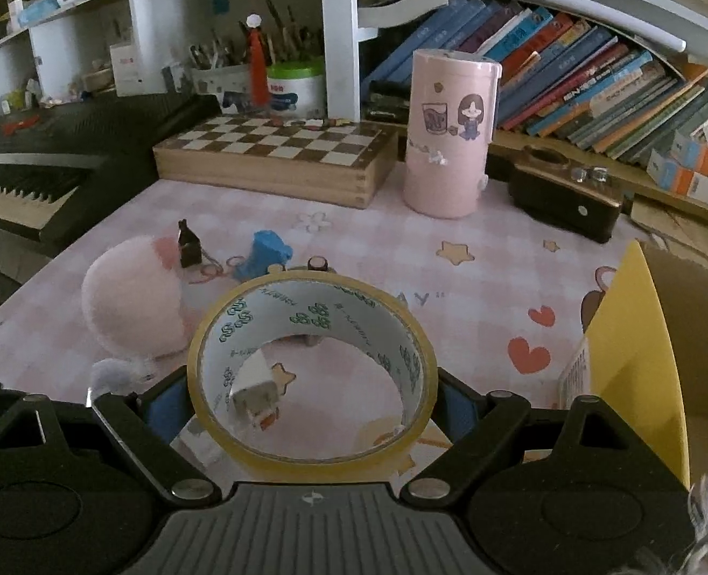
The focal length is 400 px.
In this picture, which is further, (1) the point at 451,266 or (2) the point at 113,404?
(1) the point at 451,266

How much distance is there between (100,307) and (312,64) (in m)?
0.52

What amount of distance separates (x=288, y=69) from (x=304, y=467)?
599mm

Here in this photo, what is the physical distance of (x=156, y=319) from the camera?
9.09 inches

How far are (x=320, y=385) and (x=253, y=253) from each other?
0.384 feet

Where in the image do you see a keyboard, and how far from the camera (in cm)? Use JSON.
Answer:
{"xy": [28, 171], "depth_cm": 49.3}

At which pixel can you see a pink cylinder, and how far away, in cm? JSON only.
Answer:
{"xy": [448, 133], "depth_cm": 34.4}

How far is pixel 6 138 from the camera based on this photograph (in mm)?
595

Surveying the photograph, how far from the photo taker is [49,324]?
27.2cm

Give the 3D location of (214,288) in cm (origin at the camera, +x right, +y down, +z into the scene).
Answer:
(-11.3, 0.1, 31.5)

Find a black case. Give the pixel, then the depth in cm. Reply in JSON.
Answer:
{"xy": [566, 203], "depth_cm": 38.0}

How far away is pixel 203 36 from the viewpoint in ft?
2.33

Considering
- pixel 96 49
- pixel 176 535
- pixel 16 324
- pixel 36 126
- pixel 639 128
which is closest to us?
pixel 176 535

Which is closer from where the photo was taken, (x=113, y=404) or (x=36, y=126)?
(x=113, y=404)

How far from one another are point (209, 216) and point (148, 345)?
20.5cm

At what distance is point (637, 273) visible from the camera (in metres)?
0.16

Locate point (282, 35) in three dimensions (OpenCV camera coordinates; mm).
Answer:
(-122, -470, 638)

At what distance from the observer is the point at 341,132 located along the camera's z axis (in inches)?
18.32

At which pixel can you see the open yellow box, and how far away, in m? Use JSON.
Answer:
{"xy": [632, 349], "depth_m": 0.148}

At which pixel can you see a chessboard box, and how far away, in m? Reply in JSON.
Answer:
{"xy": [270, 155], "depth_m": 0.409}

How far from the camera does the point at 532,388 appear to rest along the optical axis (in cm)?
24.7

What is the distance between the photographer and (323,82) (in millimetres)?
584
